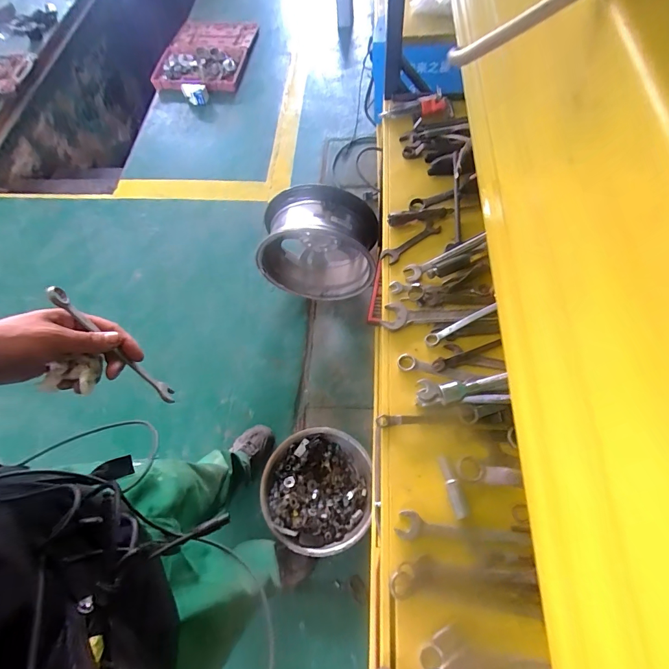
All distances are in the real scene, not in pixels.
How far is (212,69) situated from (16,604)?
2535 mm

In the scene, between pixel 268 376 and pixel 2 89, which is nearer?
pixel 268 376

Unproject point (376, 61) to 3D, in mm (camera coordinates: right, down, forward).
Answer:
(154, -1005, 1398)

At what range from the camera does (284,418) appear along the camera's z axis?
4.385 feet

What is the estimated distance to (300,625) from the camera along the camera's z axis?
107.8 centimetres

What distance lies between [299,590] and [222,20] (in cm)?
272.4

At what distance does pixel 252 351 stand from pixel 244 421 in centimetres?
25.8

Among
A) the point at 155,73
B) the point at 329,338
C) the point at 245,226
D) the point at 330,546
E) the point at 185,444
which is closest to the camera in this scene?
the point at 330,546

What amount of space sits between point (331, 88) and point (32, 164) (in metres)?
1.758

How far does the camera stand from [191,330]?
143.8 cm

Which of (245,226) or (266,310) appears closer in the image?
(266,310)

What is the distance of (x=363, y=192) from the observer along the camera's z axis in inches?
65.80

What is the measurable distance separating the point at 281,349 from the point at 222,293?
1.083 feet

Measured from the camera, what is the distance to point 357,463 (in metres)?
1.237

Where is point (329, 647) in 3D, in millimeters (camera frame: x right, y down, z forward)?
(-13, 856, 1036)

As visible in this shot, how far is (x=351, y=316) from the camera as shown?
1.415 meters

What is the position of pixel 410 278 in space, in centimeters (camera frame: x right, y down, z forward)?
(13.1, -9.7, 65.7)

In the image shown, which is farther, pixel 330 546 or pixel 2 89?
pixel 2 89

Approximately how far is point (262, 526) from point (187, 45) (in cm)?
250.0

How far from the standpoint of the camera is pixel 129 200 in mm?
1737

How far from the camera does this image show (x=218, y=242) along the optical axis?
5.511 ft

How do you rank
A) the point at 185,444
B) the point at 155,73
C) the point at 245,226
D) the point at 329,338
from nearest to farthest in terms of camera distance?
1. the point at 185,444
2. the point at 329,338
3. the point at 245,226
4. the point at 155,73

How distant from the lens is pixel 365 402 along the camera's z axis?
4.308ft
